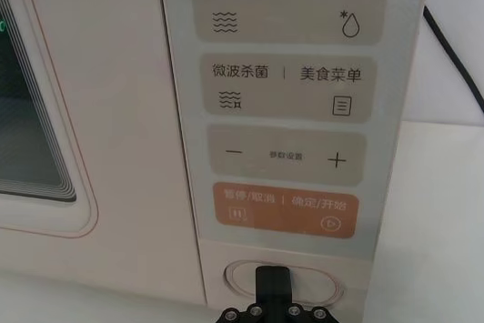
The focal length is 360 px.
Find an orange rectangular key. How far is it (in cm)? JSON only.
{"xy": [284, 209], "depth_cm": 15.0}
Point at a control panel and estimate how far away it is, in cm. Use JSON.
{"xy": [292, 105], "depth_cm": 12.6}
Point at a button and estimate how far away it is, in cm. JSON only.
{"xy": [313, 286], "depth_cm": 17.1}
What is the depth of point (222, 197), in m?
0.154
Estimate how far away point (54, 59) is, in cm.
13.9
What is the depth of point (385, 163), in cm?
13.0
